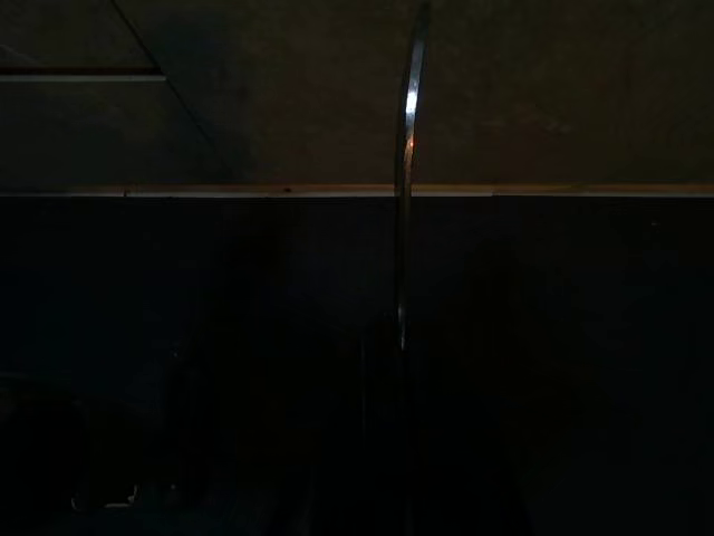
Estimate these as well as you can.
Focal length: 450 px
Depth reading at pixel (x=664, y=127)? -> 459 mm
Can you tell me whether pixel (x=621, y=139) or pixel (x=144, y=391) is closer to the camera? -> pixel (x=621, y=139)
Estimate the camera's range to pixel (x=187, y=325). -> 681 mm
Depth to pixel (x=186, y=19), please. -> 325 mm
